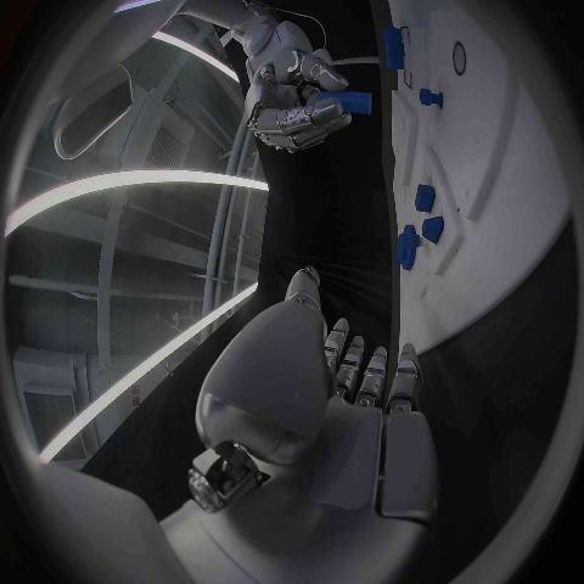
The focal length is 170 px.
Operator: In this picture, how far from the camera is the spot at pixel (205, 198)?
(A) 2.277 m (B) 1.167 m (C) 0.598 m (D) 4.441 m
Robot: A
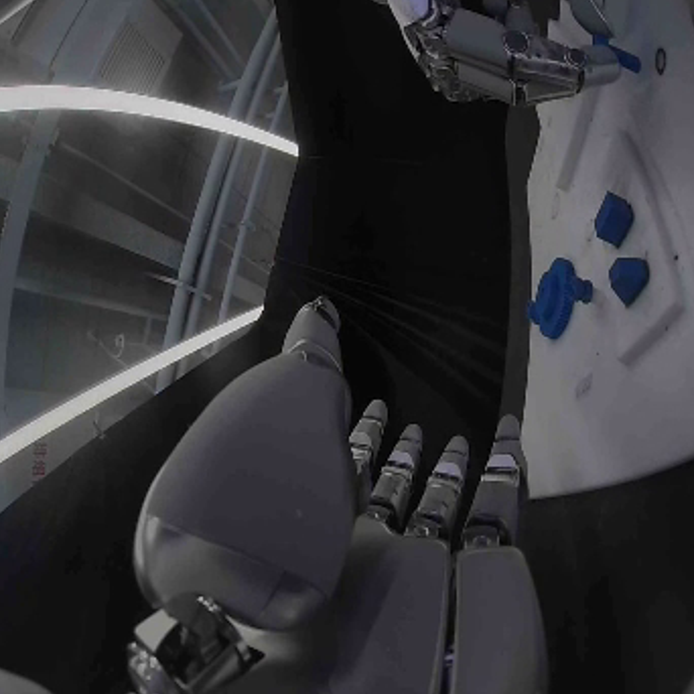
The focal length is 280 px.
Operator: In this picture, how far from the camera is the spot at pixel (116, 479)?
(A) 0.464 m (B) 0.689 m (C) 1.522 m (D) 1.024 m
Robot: B
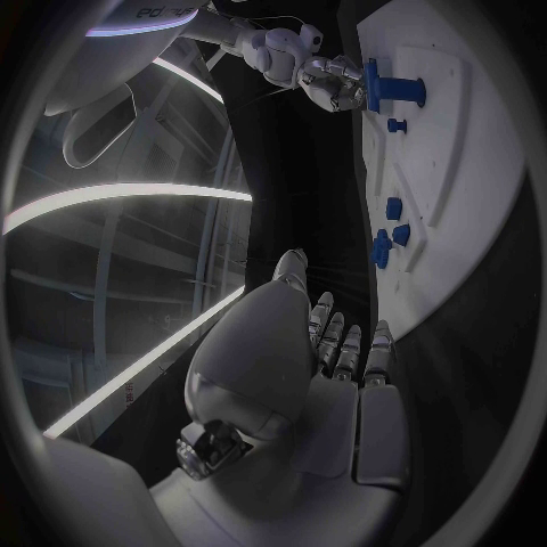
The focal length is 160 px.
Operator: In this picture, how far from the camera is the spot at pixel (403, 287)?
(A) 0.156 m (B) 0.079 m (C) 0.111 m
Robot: A
